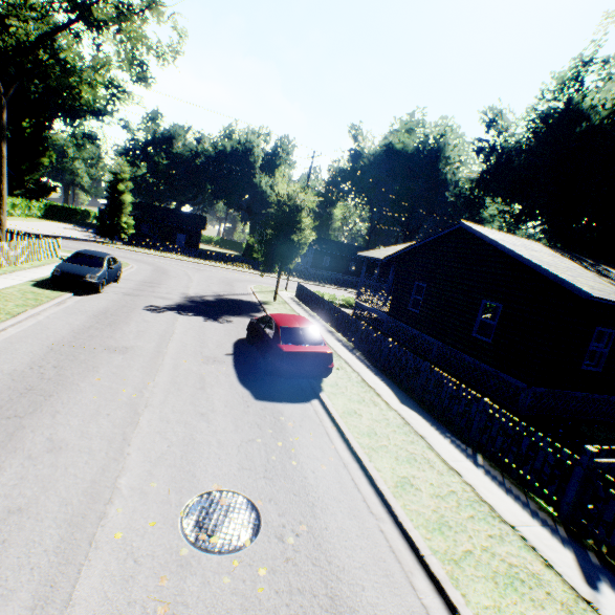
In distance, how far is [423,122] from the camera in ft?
230

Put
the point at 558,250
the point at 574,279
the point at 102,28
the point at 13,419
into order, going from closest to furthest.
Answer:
the point at 13,419
the point at 574,279
the point at 558,250
the point at 102,28

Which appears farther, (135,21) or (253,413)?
(135,21)

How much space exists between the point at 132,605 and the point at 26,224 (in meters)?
47.2

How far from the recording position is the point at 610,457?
6.43m

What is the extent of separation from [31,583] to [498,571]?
5904 millimetres

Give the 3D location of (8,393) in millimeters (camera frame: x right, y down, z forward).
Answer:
(-5956, 1708, 6649)

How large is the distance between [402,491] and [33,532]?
5532 mm

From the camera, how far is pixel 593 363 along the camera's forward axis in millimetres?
18817

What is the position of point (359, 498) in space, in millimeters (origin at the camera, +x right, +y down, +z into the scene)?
(917, 3358, 5923)

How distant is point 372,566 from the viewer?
4645 millimetres

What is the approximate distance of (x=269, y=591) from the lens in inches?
157

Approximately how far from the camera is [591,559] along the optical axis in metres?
5.53

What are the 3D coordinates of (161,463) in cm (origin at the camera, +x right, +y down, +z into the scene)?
(-247, 264, 566)

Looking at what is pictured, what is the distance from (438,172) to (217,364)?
70360 millimetres

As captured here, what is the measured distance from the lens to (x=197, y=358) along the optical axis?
10.4 meters

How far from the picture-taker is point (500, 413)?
806 cm

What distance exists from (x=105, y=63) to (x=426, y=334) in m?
22.9

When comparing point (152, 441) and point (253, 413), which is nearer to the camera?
point (152, 441)

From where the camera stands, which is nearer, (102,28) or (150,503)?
(150,503)

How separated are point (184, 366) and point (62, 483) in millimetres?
4939

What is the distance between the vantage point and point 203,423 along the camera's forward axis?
7075mm

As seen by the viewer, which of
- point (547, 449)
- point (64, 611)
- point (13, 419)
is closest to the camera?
point (64, 611)
